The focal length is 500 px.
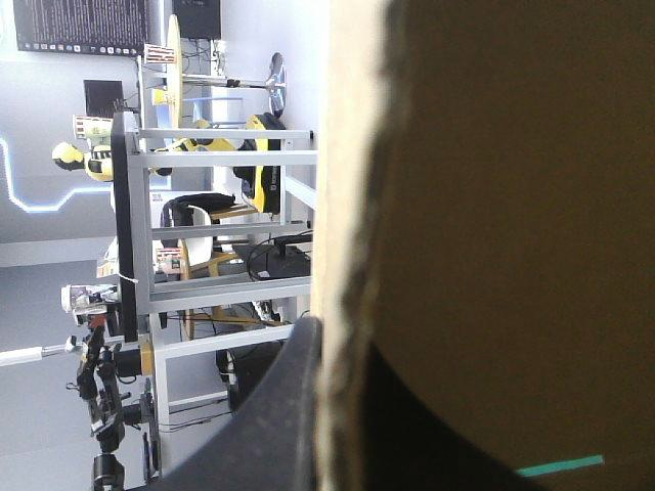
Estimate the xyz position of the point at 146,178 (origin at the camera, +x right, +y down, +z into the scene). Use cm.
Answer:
(-63.6, -15.1, 182.9)

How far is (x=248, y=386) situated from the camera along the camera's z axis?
2.20m

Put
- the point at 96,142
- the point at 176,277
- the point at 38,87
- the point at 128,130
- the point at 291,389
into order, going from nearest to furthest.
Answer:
the point at 291,389 < the point at 128,130 < the point at 96,142 < the point at 176,277 < the point at 38,87

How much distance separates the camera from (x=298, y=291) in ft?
6.96

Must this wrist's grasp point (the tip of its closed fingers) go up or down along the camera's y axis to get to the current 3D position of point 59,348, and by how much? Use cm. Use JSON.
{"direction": "down", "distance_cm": 45.7}

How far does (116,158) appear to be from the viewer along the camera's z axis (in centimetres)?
165.4

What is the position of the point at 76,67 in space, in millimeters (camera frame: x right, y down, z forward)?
(-2359, -1467, 4876)

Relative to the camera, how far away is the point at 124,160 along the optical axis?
5.451 feet

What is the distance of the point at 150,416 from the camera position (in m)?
2.15

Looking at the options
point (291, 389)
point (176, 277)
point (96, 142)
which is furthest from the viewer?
point (176, 277)

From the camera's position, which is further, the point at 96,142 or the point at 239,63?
the point at 239,63

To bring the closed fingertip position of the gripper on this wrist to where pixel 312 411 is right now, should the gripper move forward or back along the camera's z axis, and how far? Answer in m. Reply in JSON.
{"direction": "back", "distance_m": 0.042}

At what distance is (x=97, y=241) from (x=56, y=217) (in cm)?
45.0

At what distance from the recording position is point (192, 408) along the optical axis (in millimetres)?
2559

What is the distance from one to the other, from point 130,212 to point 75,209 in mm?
3874

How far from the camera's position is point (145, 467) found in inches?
74.69

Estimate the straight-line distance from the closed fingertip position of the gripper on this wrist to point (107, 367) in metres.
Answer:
1.99

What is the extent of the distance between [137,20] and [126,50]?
306mm

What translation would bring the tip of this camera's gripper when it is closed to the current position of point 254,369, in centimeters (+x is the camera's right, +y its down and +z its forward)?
(-30.2, 61.7, 207.9)

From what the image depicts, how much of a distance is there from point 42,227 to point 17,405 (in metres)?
2.51

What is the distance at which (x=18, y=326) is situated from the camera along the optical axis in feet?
12.51

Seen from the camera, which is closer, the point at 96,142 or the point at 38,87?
the point at 96,142

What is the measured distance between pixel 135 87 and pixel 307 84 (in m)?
2.88

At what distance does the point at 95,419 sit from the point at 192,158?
3.541 feet

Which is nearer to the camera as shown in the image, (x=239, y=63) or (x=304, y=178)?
(x=304, y=178)

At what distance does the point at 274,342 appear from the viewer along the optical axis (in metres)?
2.24

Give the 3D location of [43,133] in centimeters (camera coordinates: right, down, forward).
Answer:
(-267.9, -83.4, 489.1)
